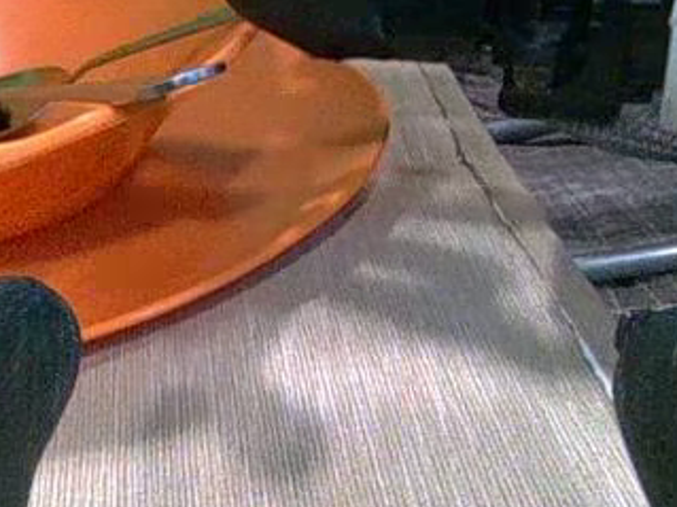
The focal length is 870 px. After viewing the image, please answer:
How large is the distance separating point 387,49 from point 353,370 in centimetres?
7.4

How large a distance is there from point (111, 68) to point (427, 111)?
107 millimetres

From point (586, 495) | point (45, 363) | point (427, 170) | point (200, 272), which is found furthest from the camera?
point (427, 170)

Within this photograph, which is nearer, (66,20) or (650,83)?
(650,83)

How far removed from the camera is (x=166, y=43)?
0.272 m

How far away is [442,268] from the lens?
226mm

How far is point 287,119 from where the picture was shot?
10.49 inches

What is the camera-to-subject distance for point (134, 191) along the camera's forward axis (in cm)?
24.8

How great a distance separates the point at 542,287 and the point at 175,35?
13.1 centimetres

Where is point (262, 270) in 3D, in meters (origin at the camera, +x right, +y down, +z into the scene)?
(-0.021, 0.005, 0.228)

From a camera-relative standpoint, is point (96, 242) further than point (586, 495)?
Yes

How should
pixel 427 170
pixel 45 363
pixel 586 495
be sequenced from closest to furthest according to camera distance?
pixel 45 363, pixel 586 495, pixel 427 170

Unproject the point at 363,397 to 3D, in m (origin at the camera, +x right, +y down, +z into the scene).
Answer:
(0.005, 0.032, 0.193)

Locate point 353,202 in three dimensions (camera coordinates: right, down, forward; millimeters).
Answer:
(3, -15, 251)

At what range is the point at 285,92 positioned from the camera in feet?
0.913

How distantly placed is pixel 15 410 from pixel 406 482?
4.25 inches

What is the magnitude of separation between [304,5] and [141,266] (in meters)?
0.077

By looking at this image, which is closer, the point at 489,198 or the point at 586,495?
the point at 586,495

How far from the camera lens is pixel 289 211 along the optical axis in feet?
0.753

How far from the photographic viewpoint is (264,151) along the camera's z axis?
25.6 centimetres

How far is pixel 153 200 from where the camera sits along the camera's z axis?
24.4 cm

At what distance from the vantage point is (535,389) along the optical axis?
19.3 centimetres
